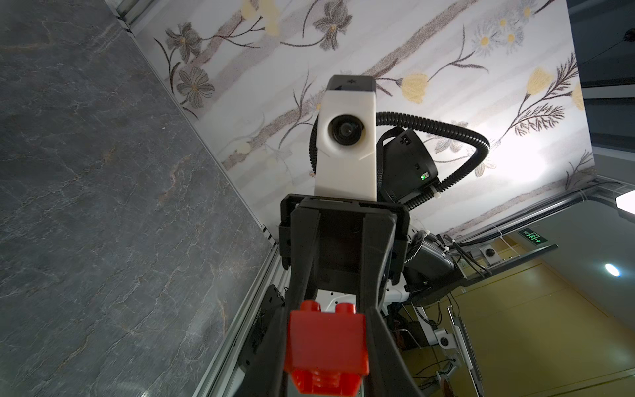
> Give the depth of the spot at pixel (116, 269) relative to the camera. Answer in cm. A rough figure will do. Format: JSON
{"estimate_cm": 32}
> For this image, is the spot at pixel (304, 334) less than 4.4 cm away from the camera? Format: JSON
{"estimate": false}
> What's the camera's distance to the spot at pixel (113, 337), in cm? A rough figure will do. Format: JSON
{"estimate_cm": 28}
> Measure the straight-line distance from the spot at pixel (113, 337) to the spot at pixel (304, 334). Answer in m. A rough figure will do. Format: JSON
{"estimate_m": 0.35}
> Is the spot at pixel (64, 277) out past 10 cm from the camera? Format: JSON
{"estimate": true}
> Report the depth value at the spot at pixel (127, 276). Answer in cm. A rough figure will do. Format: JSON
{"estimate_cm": 33}
